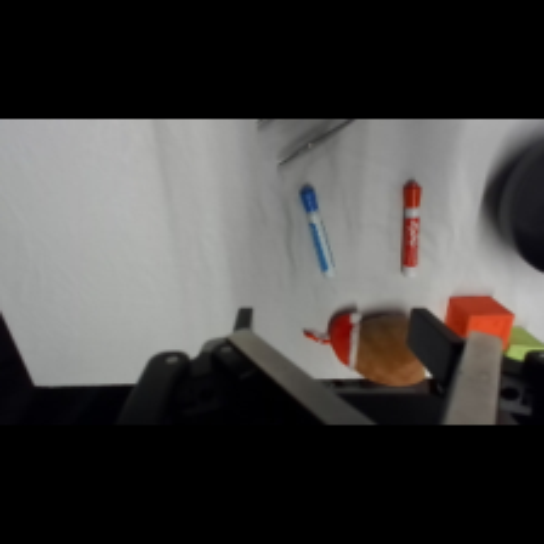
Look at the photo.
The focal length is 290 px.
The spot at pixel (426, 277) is 0.0 centimeters above the table.
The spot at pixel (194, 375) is 30.9 centimeters above the table.
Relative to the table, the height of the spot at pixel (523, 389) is 30.9 centimeters.
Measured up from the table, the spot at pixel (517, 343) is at 4.0 centimeters.
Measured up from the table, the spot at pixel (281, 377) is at 32.1 centimeters.
